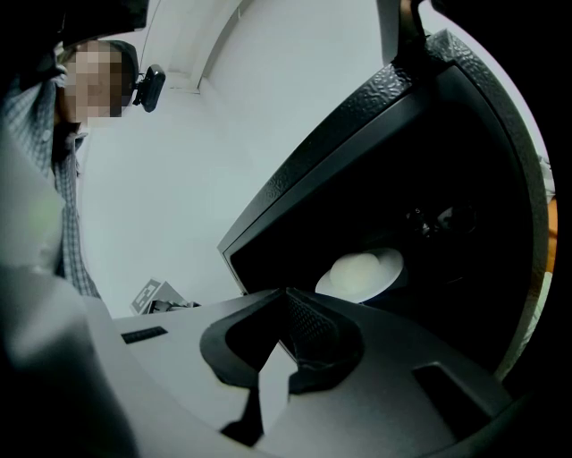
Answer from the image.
Depth to the surface at [170, 185], please. In cm, please. Return JSON.
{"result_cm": 47.5}

the camera and the surface at [266, 189] less than 6 centimeters apart? Return JSON.
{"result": false}

Need depth of the surface at [197, 128] from the camera. In cm, please. Return JSON.
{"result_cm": 67.2}

Judging from the image, how far is the surface at [249, 194] from the surface at [170, 185]? In cm, please. Return JSON.
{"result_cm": 39.1}

